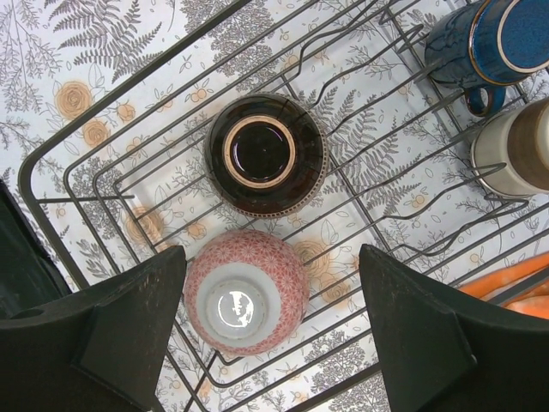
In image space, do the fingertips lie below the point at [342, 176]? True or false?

True

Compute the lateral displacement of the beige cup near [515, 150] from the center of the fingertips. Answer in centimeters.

Right 18 centimeters

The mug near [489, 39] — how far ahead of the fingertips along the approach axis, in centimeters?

Approx. 15 centimeters

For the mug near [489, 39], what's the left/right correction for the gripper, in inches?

Right 6 inches

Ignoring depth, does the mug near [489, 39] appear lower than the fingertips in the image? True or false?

False

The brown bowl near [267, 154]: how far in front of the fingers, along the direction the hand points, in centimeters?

Approx. 11 centimeters

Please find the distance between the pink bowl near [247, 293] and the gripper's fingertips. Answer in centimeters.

Approx. 12 centimeters

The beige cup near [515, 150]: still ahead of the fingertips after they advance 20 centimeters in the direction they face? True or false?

False

